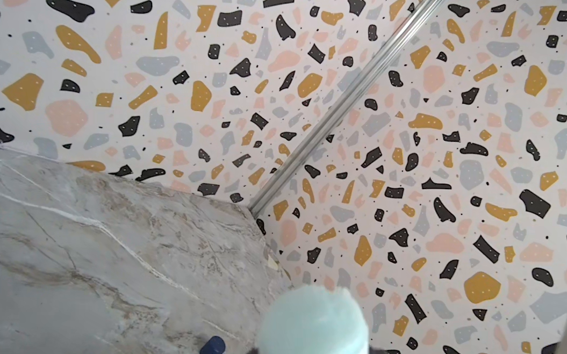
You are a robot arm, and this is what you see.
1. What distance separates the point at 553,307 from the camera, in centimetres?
61.1cm
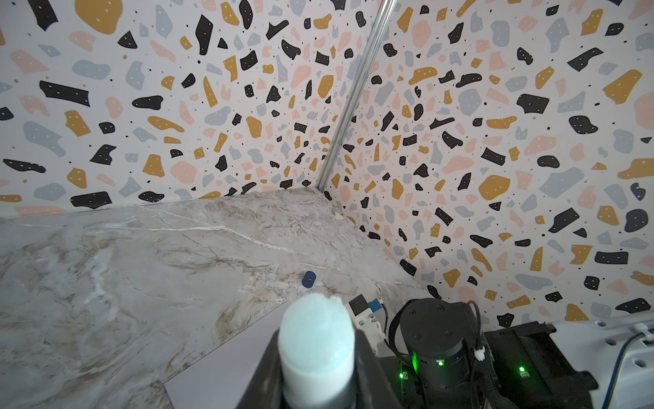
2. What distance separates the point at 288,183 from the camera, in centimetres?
82.7cm
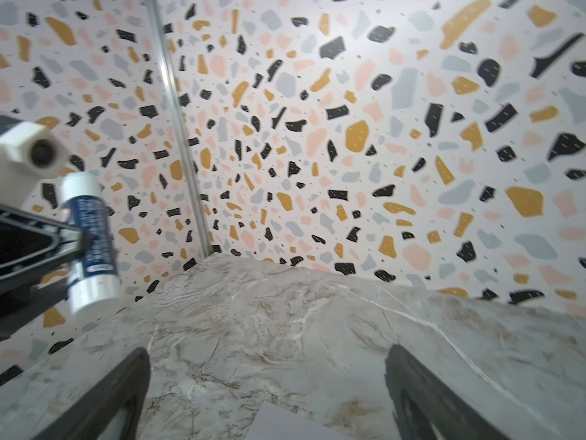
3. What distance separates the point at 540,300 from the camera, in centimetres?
51.9cm
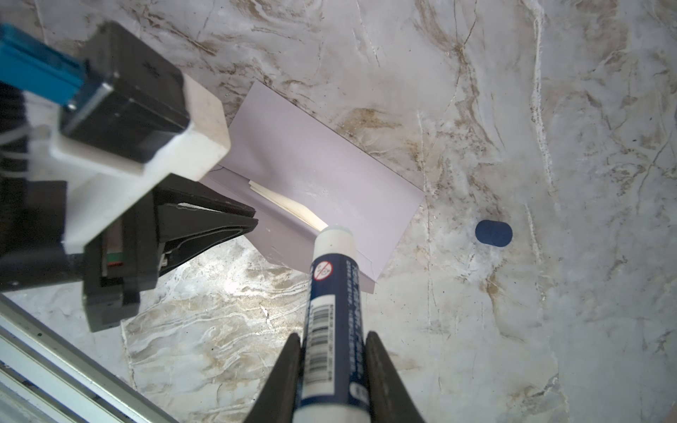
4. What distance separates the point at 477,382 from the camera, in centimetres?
27.8cm
